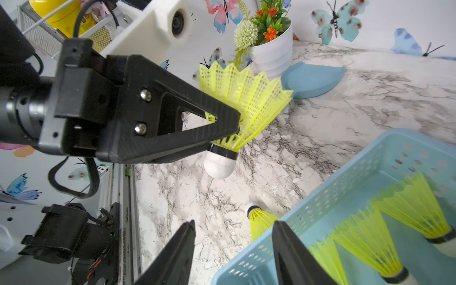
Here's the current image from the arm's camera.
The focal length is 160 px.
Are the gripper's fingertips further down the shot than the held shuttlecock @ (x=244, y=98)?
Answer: yes
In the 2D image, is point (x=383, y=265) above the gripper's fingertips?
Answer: no
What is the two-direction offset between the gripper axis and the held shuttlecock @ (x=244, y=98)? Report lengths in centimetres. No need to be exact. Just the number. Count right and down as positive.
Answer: 1, -6
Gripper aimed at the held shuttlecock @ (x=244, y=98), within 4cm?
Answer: no
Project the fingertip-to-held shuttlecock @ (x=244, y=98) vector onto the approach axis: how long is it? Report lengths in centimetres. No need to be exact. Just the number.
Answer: 6
